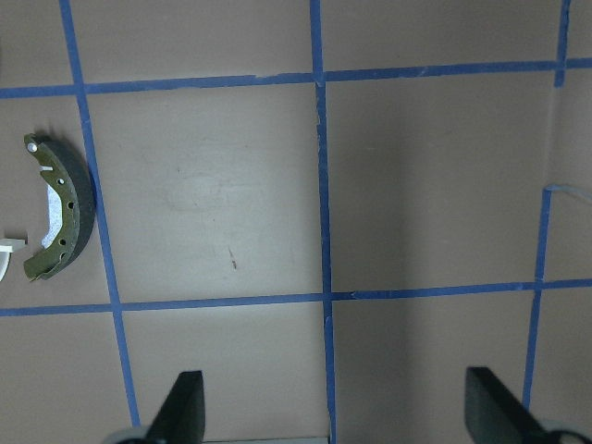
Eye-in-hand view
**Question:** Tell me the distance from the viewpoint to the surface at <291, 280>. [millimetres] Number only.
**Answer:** 483

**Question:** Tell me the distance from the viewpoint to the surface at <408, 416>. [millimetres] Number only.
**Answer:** 532

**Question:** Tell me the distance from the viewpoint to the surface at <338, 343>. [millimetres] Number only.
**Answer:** 504

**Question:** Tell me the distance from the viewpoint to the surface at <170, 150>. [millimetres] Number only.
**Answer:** 444

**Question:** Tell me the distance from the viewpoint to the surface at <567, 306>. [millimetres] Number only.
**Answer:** 496

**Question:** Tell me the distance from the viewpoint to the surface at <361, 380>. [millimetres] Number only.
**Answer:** 518

